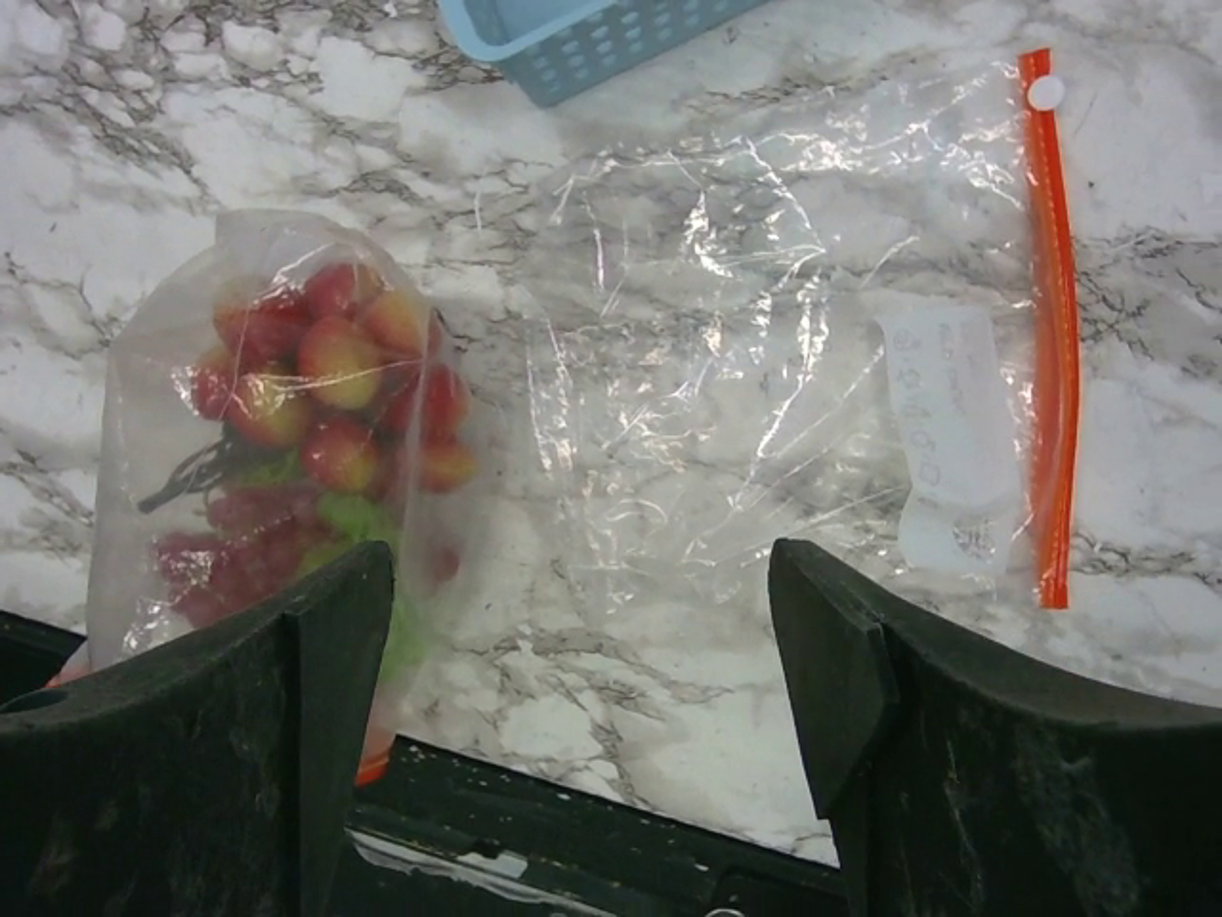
The red apple at [337, 358] is roughly 0.035 meters across.
The red apple at [337, 358] lies at a distance from the basket at [554, 46] of about 0.168 meters.
Relative to the camera, the orange zipper strip at [1058, 373] sits at a depth of 0.367 meters.
The picture puts the basket at [554, 46] at a depth of 0.331 meters.
